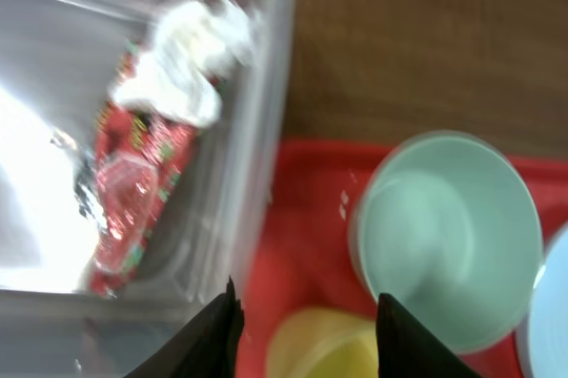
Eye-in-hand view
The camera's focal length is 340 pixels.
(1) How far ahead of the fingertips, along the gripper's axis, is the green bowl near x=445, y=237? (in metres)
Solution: 0.133
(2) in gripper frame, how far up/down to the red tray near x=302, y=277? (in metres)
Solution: 0.070 down
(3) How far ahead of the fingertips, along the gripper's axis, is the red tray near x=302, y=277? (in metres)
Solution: 0.097
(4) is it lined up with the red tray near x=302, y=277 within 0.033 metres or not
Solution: No.
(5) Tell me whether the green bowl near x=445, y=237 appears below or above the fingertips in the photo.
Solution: Above.
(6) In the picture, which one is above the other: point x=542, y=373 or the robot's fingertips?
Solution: The robot's fingertips.
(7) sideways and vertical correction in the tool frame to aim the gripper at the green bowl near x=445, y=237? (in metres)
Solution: 0.098 to the right and 0.065 down
